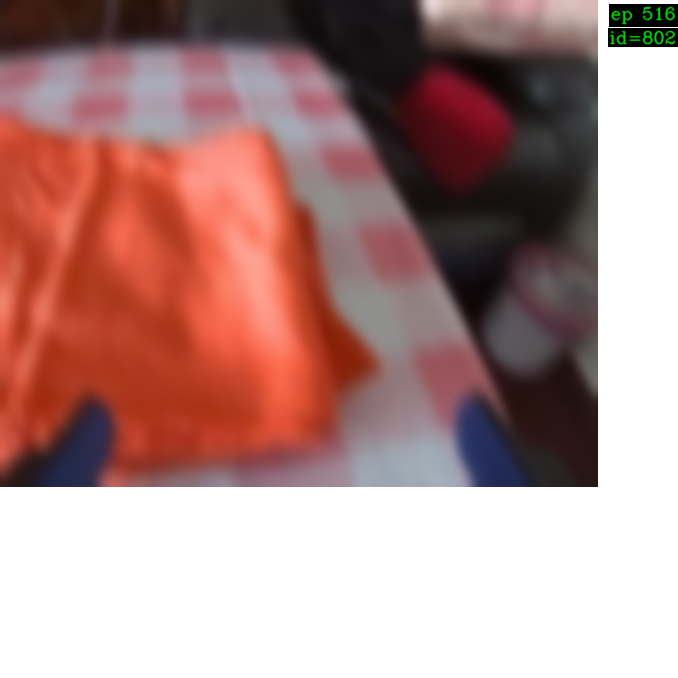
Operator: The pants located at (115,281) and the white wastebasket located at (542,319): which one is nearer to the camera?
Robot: the pants
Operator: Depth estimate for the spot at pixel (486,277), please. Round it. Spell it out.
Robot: one hundred ten centimetres
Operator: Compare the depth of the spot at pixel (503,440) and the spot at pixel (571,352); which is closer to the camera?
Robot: the spot at pixel (503,440)
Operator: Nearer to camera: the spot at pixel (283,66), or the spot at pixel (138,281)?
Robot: the spot at pixel (138,281)
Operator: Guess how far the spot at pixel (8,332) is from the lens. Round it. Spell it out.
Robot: twenty-three centimetres
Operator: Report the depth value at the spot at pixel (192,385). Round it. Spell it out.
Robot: twenty-two centimetres
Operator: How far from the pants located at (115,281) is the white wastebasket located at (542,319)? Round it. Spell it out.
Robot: eighty-nine centimetres
